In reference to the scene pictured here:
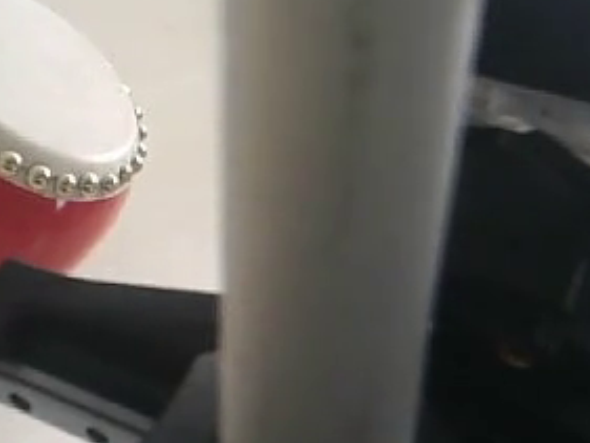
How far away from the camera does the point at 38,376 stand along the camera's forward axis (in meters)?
0.17

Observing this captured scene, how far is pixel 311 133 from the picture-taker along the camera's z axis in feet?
0.20

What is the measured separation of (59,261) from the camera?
396 mm

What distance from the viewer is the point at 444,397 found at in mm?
164

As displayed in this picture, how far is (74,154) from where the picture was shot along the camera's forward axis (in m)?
0.38

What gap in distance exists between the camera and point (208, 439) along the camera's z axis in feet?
0.31

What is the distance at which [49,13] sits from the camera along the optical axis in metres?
0.44

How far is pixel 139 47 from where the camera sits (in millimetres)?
696

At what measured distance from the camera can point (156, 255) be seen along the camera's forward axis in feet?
1.82

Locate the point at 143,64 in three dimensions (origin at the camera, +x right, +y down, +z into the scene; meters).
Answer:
(-0.101, -0.105, 0.683)
